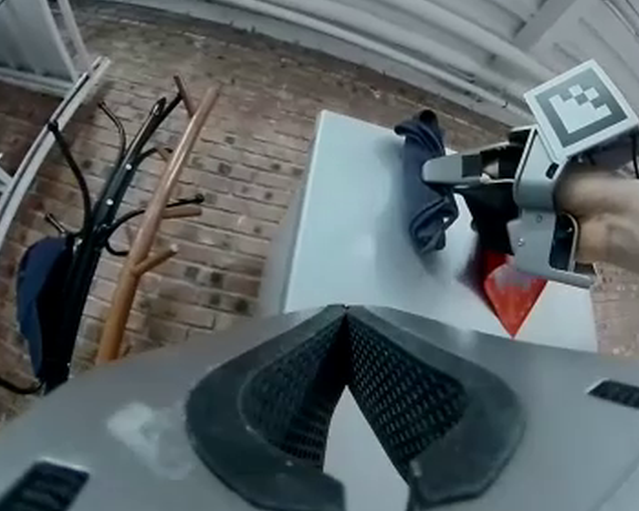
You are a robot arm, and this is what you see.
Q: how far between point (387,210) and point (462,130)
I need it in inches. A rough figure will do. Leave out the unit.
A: 53
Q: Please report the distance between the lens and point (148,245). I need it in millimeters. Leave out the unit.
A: 430
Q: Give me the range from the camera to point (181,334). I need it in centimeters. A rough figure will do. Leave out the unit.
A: 76
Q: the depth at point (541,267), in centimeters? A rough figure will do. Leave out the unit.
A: 17
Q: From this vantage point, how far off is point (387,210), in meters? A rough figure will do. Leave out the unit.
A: 0.28
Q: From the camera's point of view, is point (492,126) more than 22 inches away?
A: yes
